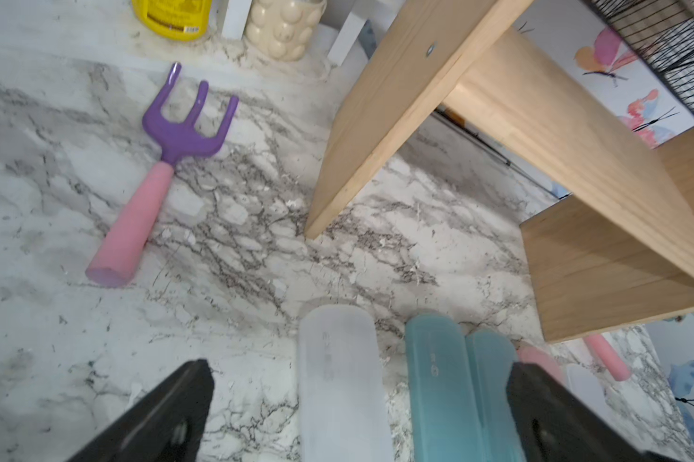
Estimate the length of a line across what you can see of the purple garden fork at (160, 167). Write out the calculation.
Real span ≈ 20.6 cm
Edge pixels: (95, 282), (208, 86)
Apparent span = sqrt((208 - 95)^2 + (282 - 86)^2) = 226 px
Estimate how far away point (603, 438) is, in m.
0.064
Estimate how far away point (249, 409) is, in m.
0.238
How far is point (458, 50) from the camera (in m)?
0.175
